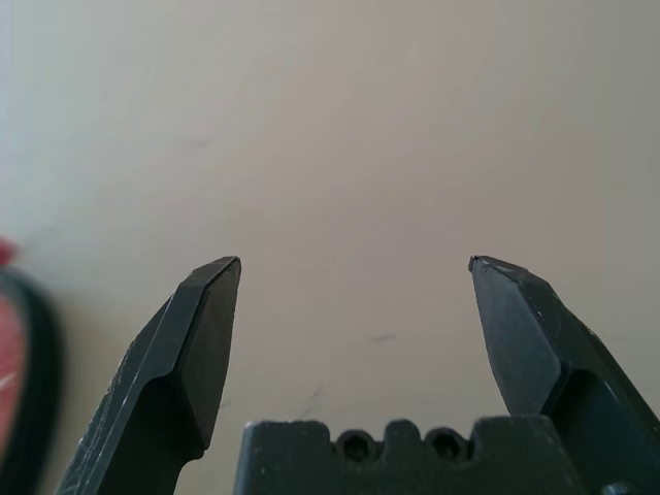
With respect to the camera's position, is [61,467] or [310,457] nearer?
[310,457]

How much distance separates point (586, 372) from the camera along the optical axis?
7.5cm

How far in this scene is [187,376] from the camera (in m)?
0.077

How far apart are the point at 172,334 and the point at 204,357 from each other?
10 mm

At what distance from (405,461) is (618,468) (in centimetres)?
4.1

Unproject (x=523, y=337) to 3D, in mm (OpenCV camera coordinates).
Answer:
(46, 21, 93)

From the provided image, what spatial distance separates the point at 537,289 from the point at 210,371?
0.256 feet

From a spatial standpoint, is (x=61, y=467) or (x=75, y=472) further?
(x=61, y=467)

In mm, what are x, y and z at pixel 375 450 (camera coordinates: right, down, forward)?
(8, 31, 62)

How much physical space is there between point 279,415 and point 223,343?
0.068 m

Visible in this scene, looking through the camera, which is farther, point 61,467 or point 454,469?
point 61,467

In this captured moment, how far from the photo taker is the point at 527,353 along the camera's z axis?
9.0 cm

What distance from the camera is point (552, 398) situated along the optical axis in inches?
3.15

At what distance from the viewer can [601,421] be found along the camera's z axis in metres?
0.073

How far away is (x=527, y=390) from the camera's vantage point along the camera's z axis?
8.9 cm

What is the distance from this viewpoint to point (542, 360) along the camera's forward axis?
0.083 meters

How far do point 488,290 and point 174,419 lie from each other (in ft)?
0.276

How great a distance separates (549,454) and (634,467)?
0.021m

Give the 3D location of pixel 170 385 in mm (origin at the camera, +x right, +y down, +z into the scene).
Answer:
(-28, 25, 74)

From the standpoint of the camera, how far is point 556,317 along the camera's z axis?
0.286ft

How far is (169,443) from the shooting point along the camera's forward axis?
7.7 centimetres
